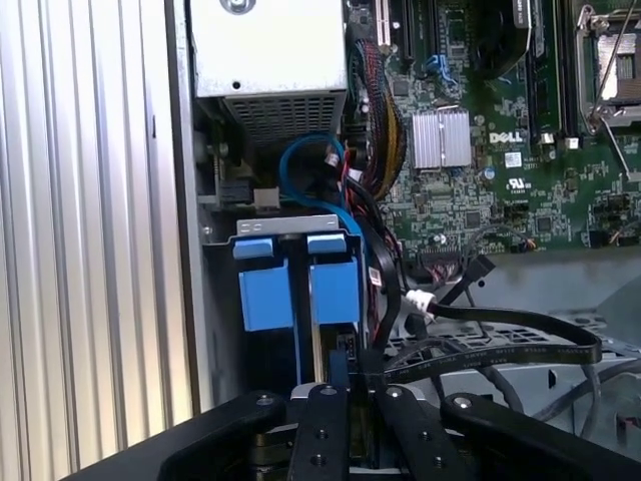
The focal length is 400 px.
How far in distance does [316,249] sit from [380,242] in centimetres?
5.7

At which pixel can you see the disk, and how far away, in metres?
(335, 293), 0.172 metres

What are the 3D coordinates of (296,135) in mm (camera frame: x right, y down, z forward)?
(-14, -61, 223)

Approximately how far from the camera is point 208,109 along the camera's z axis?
0.173 metres

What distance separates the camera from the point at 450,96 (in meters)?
0.307

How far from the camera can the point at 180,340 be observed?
0.325 m

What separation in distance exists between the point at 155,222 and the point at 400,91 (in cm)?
22.1

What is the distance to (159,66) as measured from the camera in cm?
32.3

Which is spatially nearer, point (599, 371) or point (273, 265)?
point (273, 265)

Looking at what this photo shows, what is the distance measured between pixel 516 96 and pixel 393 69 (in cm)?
10.0

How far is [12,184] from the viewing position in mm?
318

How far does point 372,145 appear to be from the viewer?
24.5 cm

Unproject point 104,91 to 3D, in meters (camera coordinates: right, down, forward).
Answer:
(-0.177, -0.125, 0.321)

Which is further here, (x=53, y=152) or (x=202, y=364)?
(x=53, y=152)

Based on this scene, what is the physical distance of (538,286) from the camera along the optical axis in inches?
12.87

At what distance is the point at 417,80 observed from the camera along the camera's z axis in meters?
0.306

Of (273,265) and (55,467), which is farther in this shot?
(55,467)

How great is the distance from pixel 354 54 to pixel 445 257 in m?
0.161
